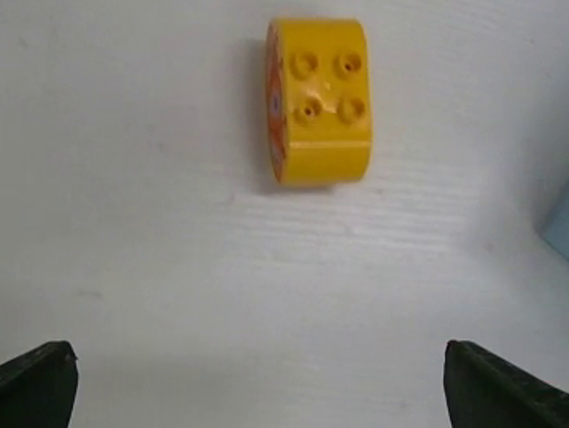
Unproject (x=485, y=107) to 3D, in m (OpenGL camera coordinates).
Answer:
(0.090, 0.047, -0.284)

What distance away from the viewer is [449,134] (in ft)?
0.917

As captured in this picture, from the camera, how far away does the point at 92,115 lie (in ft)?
0.816

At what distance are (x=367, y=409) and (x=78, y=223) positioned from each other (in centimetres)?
14.2

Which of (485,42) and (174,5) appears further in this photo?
(485,42)

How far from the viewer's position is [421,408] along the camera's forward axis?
0.872 feet

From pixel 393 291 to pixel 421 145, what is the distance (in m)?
0.065

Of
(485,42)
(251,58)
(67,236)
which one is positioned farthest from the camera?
(485,42)

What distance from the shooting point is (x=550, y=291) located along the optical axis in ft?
0.930

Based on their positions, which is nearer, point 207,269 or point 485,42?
point 207,269

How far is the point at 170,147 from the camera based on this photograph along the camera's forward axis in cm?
25.4

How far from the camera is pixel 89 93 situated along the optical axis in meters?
0.249

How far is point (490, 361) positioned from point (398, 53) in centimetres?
18.5

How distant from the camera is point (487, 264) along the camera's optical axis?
278 mm

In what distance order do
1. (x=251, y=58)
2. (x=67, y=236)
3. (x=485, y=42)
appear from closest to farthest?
(x=67, y=236), (x=251, y=58), (x=485, y=42)

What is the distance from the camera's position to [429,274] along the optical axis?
27.2cm

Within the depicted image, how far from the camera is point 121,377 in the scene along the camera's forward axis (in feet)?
0.791

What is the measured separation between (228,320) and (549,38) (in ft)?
0.636

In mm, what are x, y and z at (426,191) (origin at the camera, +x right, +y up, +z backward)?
(62, 9, -275)

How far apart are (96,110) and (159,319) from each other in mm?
86

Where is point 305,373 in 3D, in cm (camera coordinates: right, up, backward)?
(0.9, -6.7, -25.7)

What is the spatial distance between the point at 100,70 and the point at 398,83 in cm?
12.4
